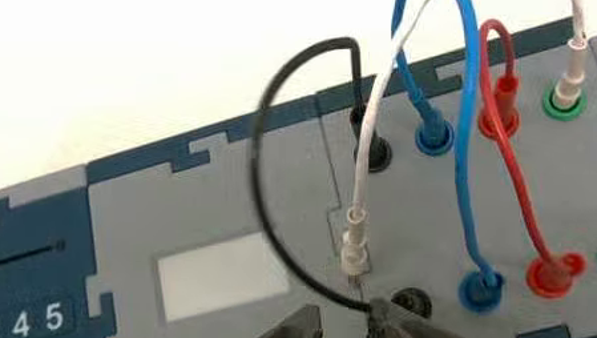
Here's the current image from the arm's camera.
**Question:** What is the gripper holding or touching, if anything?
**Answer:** The gripper seems to be holding the end of a black cable.

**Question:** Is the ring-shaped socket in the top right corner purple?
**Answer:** No, it's green.

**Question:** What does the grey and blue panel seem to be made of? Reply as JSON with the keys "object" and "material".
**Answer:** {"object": "grey and blue panel", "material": "plastic"}

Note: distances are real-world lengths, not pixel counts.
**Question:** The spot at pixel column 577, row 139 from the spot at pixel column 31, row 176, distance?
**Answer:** roughly 29.2 cm

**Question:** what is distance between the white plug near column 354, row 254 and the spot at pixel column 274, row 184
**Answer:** roughly 5.4 cm

